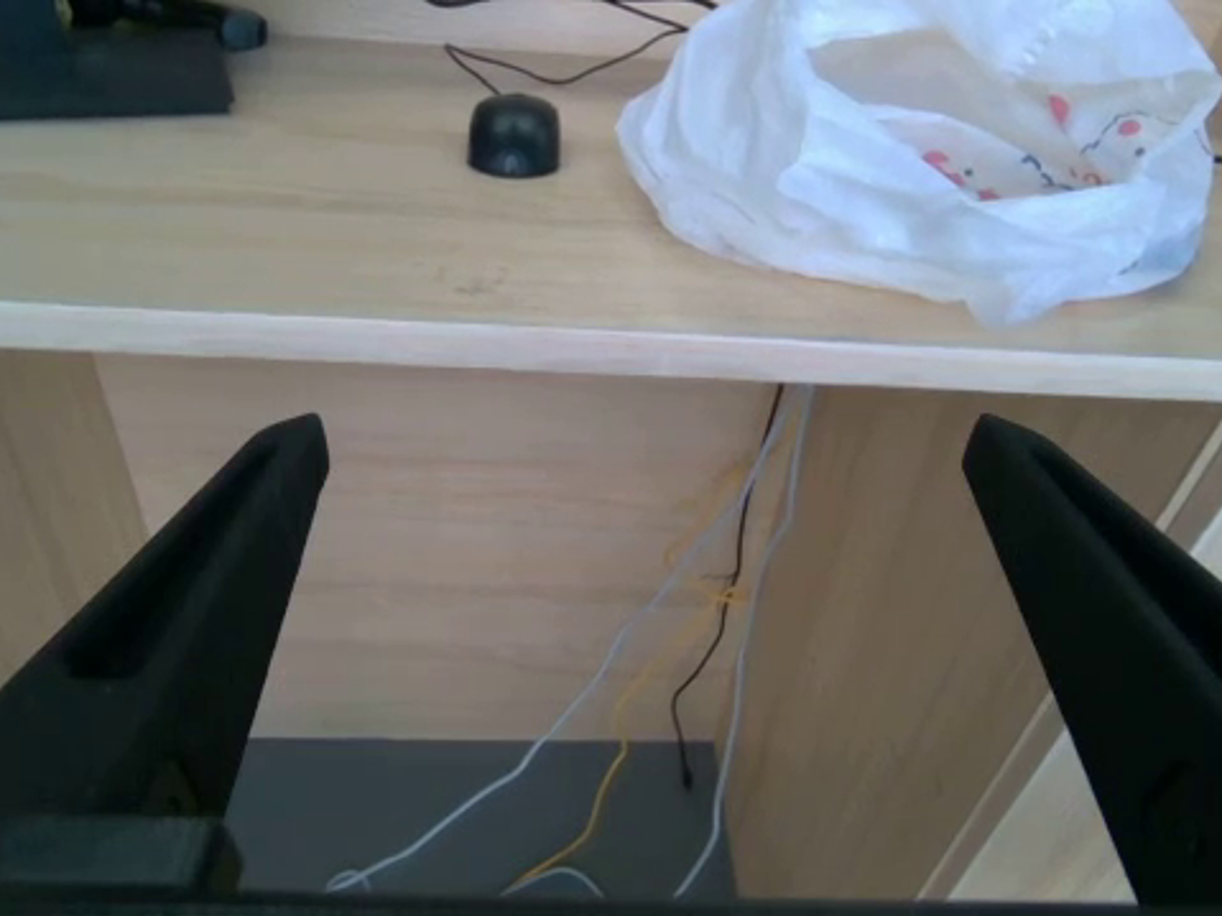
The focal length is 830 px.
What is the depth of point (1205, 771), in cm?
7.9
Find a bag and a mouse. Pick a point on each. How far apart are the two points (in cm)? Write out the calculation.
Bag: pixel (1037, 167), depth ≈ 44.5 cm
Mouse: pixel (508, 131), depth ≈ 42.8 cm
Difference in the image plane ≈ 28.6 cm
Depth difference = 44.5 − 42.8 = 1.7 cm
Distance = √(difference in the image plane² + depth difference²) = √(28.6² + 1.7²) = 28.7 cm
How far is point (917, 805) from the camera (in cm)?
60.9
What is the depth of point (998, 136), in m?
0.46
